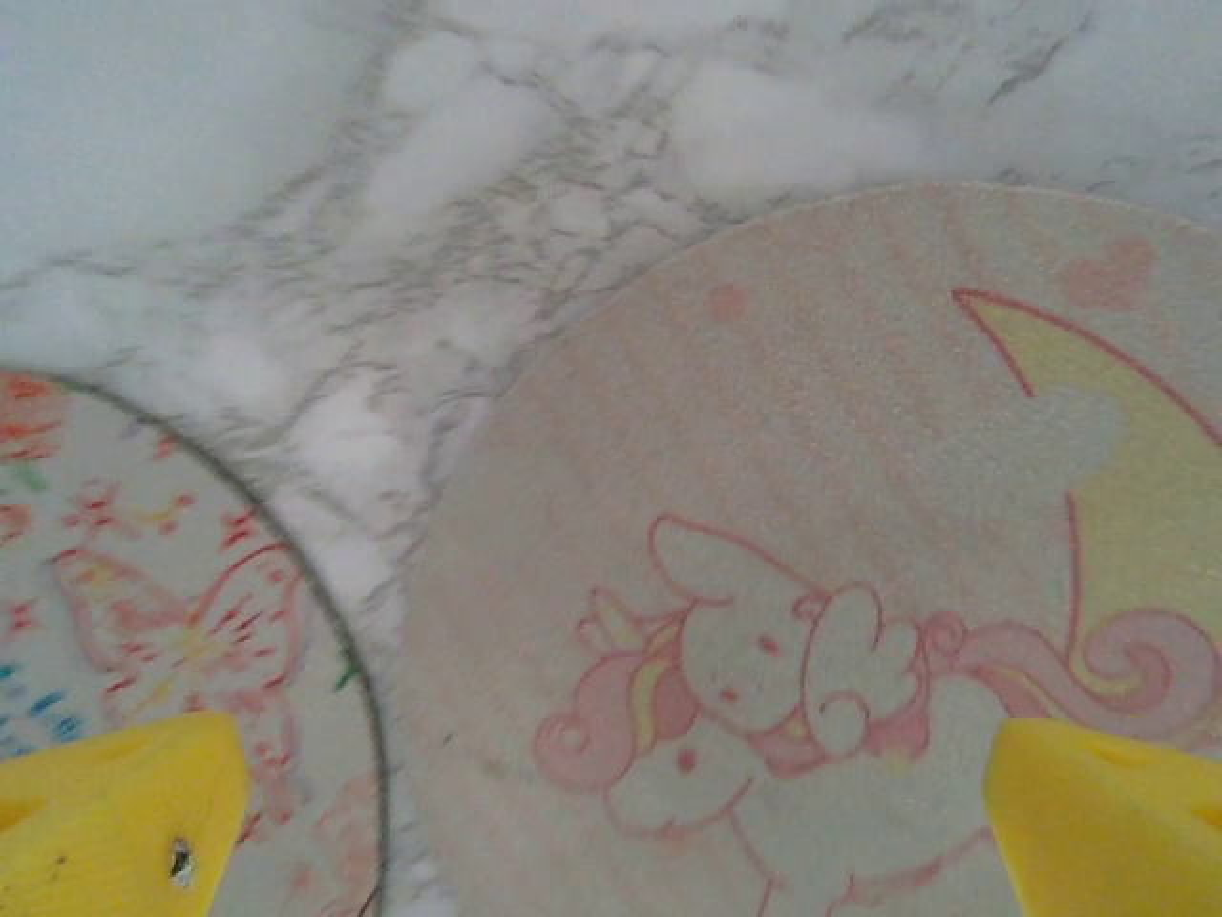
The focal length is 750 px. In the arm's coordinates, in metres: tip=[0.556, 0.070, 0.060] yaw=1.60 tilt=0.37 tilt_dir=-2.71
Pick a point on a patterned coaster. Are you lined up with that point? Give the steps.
Patterned coaster: pixel (159, 600)
Spot straight below the gripper: (651, 650)
Offset right in the image ≈ -0.097 m
Offset up in the image ≈ 0.004 m
Image right, in the arm's axes = (cos(yaw), sin(yaw)) = (cos(1.60), sin(1.60)) = (-0.029, 1.000)
Image up, in the arm's axes = (-sin(yaw), cos(yaw)) = (-1.000, -0.029)
Move = offset right * image right + offset up * image up = -0.097 * (-0.029, 1.000) + 0.004 * (-1.000, -0.029) = (-0.001, -0.097) m
Goal = tip + move = (0.556, 0.070) + (-0.001, -0.097) = (0.555, -0.027) m
Distance to move = sqrt((-0.001)^2 + (-0.097)^2) = 0.097 m
Lined up (within 0.02 m)? 0.097 >= 0.02, so no
